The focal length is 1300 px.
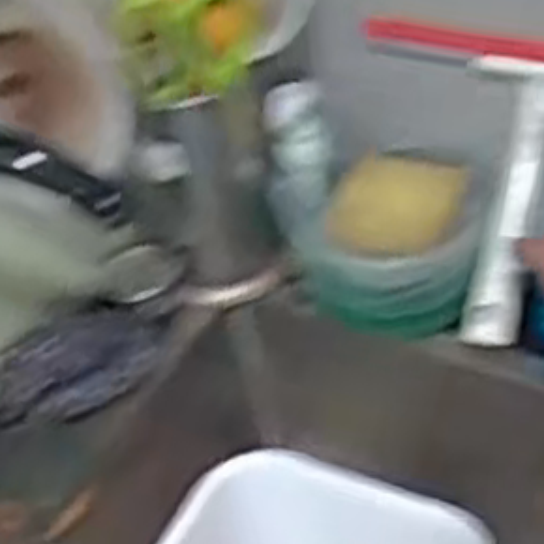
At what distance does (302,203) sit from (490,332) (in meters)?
0.155

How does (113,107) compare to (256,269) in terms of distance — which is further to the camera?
(256,269)

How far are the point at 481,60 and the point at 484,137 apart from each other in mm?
60

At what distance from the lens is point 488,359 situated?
0.876 meters

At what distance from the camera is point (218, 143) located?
880mm

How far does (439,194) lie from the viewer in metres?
0.895

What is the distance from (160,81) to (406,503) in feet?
1.005

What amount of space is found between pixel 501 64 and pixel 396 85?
2.92 inches

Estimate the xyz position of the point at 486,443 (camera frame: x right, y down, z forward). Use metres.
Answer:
(0.153, 0.122, 0.915)

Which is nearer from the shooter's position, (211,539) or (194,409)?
(211,539)

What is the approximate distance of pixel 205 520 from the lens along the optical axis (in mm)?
845

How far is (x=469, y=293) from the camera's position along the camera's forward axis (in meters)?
0.884

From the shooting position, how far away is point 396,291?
35.03 inches

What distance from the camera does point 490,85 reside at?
0.875 meters

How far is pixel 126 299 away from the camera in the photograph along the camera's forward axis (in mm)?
931

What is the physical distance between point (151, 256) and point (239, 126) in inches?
4.38

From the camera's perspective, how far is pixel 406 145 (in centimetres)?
93.5

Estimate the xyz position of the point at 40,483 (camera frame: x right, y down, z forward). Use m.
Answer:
(-0.154, 0.140, 0.868)

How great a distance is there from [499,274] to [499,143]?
101 mm

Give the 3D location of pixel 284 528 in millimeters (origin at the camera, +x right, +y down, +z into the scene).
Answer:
(8, 170, 857)
